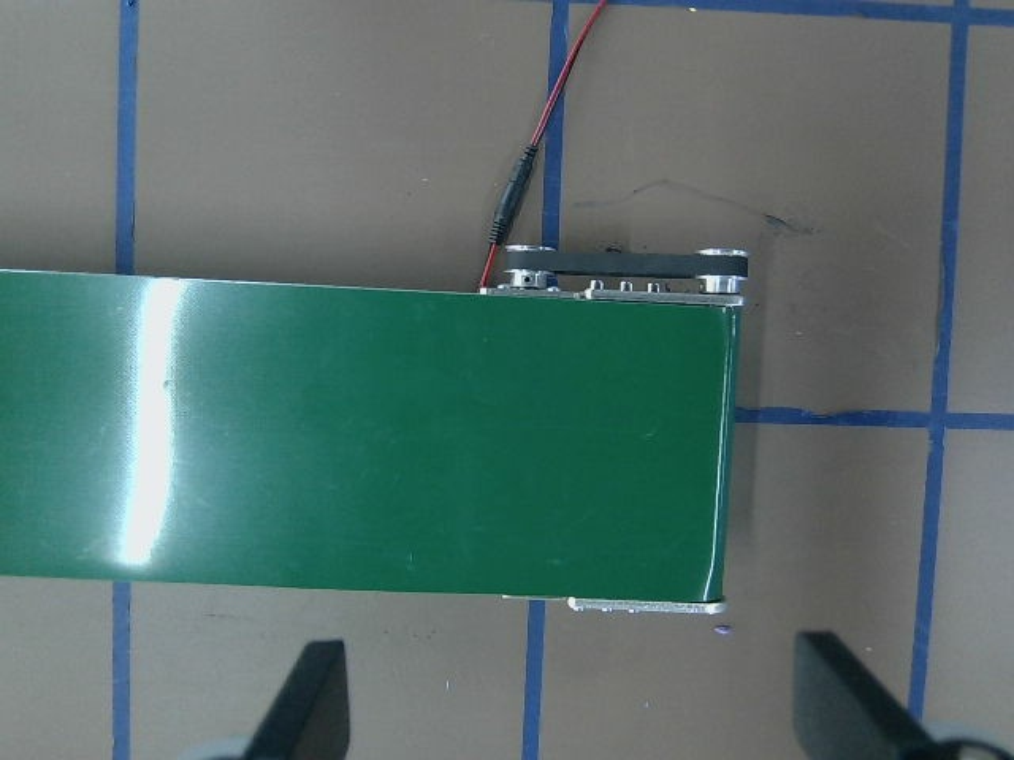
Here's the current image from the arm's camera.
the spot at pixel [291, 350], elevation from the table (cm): 6
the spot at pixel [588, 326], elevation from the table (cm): 7
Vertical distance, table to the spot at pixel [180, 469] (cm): 6
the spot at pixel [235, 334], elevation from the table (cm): 6
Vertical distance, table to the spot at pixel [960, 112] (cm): 0
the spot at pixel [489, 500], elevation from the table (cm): 7
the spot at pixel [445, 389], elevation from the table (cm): 7
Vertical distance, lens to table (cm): 43
